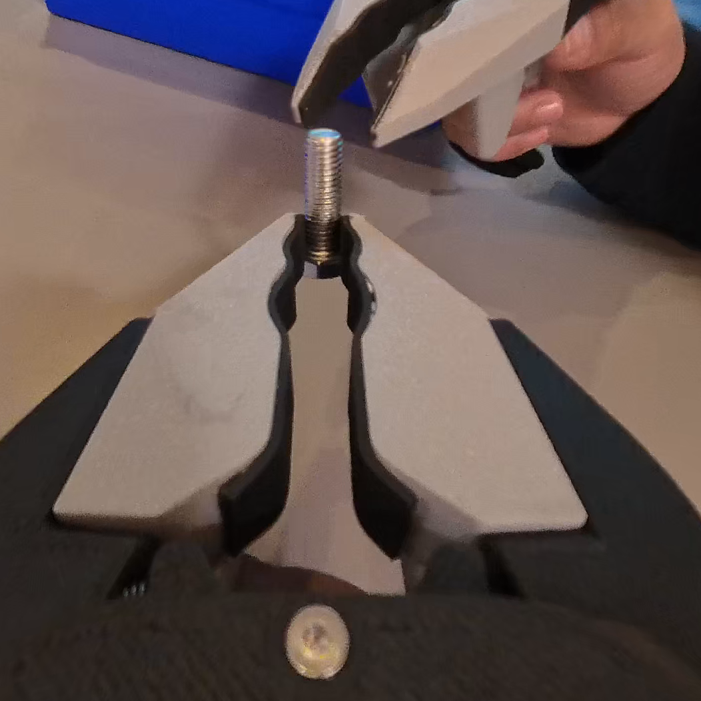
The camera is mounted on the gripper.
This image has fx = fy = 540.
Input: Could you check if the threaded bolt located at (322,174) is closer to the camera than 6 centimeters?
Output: No
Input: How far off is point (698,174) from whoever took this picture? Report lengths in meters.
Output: 0.281 meters
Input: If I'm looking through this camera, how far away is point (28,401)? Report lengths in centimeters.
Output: 19.3 centimeters
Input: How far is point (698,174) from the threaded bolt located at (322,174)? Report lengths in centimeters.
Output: 25.2 centimeters
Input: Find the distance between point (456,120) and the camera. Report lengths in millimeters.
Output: 222 millimeters
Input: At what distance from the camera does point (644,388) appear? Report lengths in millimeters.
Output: 260 millimeters
